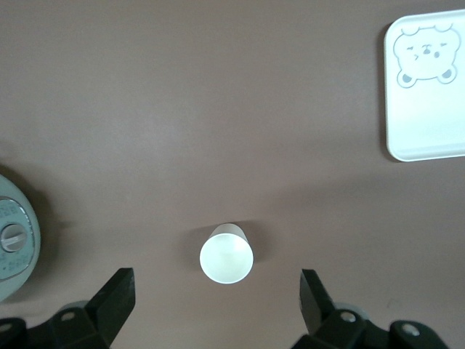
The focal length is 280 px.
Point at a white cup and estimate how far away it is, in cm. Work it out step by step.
Pixel: (227, 254)
Opposite edges: (207, 275), (245, 237)
Span in pixels = sqrt((245 - 207)**2 + (275 - 237)**2) = 54 px
True span ~ 7.7 cm
Depth = focal length * true span / span in pixels = 280 * 7.7 / 54 = 39.9 cm
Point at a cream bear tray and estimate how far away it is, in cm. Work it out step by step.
Pixel: (423, 43)
Opposite edges: (424, 14), (424, 159)
Span in pixels = 159 - 14 = 145 px
True span ~ 22.1 cm
Depth = focal length * true span / span in pixels = 280 * 22.1 / 145 = 42.7 cm
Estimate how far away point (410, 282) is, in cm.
49.4
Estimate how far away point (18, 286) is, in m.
0.452
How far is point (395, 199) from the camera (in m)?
0.473
